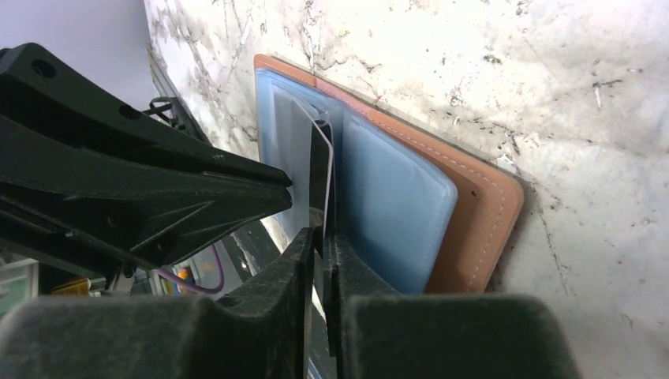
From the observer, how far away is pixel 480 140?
9.2 cm

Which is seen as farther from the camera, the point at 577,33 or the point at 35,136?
the point at 35,136

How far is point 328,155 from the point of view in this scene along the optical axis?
5.32 inches

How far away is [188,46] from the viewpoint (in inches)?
13.48

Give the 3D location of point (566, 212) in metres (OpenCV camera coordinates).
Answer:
(0.052, 0.005, 0.077)

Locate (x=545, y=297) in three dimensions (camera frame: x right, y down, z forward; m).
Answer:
(0.053, 0.027, 0.086)

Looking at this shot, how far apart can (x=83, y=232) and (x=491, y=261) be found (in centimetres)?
15.7

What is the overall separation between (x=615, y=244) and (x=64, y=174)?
0.17 metres

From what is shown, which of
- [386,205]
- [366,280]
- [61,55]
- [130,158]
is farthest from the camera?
[61,55]

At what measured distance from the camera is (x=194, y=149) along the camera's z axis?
0.16 m

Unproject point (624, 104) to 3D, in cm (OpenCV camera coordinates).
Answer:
(5.4, -1.6, 6.4)

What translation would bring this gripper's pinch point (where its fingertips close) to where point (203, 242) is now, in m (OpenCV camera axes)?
(-0.063, 0.008, 0.030)

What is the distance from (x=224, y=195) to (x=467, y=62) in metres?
0.11

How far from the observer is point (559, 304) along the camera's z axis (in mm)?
84

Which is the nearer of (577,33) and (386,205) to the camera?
(577,33)

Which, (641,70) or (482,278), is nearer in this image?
(641,70)

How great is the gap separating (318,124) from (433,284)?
2.98 inches

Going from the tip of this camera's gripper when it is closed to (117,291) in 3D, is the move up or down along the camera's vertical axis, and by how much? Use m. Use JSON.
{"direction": "down", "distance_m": 0.031}

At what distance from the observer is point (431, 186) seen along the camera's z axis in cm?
10.0

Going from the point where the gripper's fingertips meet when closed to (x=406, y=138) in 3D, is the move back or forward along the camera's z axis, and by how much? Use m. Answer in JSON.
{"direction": "back", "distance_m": 0.038}

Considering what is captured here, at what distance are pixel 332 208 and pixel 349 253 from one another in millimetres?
35

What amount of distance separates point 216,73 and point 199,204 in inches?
6.55

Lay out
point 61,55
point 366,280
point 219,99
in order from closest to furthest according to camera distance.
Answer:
point 366,280
point 219,99
point 61,55

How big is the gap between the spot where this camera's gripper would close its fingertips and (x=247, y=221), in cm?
4.9

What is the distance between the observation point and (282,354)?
55 millimetres

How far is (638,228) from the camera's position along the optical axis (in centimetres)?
6.7

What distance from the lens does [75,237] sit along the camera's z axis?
14.9 centimetres
